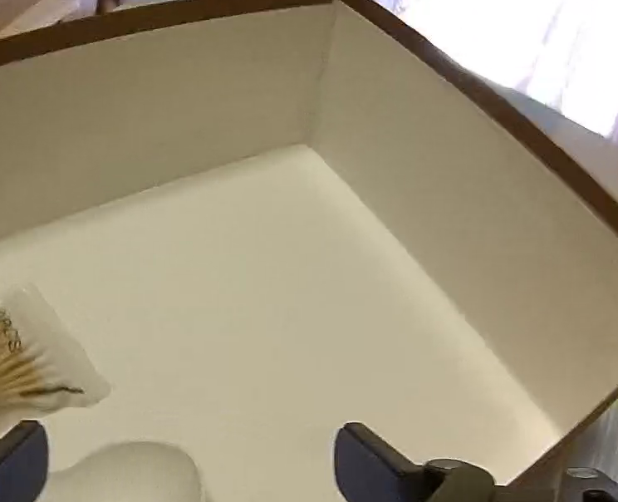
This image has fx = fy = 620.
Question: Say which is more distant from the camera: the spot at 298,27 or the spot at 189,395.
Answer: That's the spot at 298,27.

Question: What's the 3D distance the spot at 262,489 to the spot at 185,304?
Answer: Around 9.9cm, point to point.

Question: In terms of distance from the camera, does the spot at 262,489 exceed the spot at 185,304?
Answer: no

